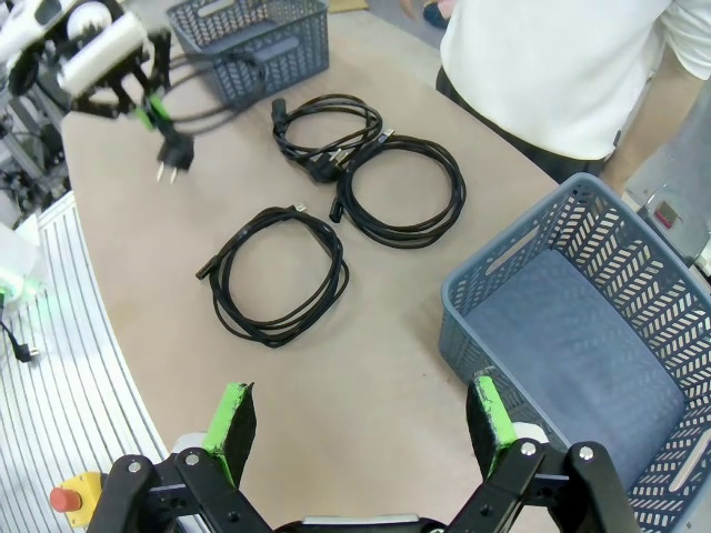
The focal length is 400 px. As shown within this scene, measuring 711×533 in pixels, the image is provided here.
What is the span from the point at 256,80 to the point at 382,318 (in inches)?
17.16

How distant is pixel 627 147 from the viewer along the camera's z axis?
1.680 feet

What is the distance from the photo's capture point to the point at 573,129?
0.489 metres

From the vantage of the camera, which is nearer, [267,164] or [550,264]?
[550,264]

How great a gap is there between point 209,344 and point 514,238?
13.50 inches

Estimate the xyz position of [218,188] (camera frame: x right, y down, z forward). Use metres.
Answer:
(-0.195, -0.124, 0.539)

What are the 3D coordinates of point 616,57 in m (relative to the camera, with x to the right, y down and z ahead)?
(0.324, -0.273, 0.375)

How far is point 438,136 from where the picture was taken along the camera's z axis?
0.557 meters

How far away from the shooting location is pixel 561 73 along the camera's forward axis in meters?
0.430

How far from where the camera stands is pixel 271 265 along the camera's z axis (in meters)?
0.475

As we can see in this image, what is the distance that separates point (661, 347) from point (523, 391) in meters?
0.246

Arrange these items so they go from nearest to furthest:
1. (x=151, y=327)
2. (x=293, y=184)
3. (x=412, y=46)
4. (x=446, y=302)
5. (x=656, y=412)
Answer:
(x=446, y=302) < (x=656, y=412) < (x=151, y=327) < (x=293, y=184) < (x=412, y=46)

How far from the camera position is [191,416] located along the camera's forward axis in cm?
39.6

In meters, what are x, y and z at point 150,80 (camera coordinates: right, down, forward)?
(-0.214, -0.202, 0.346)

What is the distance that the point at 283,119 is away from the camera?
55.9 cm

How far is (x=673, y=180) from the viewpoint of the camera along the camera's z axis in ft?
4.768

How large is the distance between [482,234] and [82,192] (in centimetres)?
63.8

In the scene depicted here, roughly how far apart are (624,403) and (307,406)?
35.0 cm

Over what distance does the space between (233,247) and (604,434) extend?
48.0 centimetres

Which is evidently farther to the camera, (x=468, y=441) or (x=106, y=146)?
(x=106, y=146)

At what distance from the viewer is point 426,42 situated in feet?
7.549

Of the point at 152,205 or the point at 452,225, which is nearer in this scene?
the point at 452,225

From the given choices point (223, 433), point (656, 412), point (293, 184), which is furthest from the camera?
point (293, 184)
